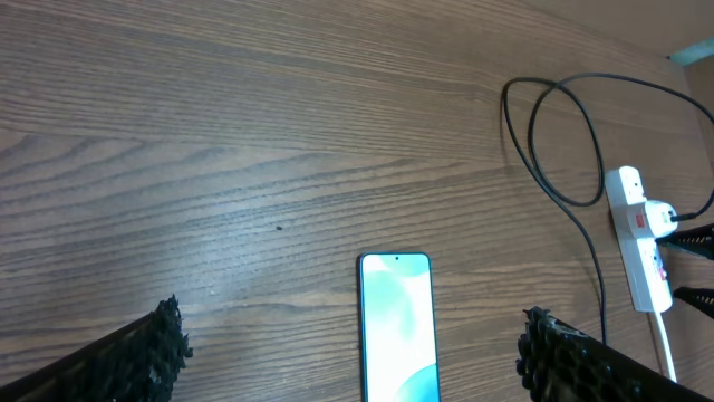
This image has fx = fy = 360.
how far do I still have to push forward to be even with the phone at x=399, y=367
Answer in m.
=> The phone at x=399, y=367: 0.146 m.
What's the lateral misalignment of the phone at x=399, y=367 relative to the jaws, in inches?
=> Around 1.4 in to the right.
